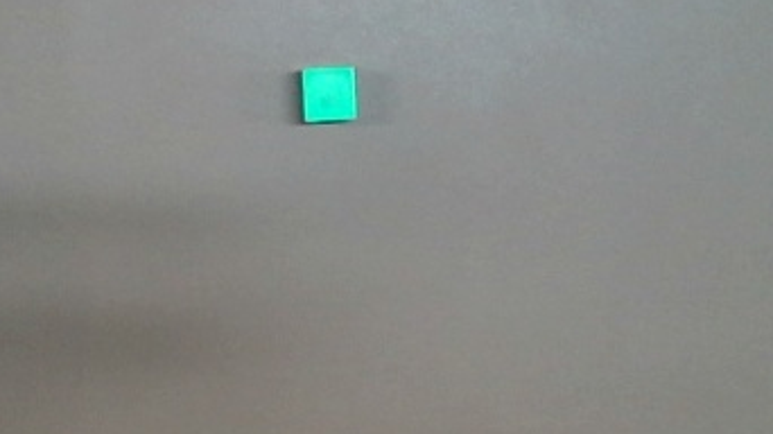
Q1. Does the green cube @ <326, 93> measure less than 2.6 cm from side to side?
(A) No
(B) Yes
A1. (A)

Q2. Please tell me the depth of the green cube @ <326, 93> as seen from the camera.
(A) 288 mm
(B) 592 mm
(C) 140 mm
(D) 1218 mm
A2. (B)

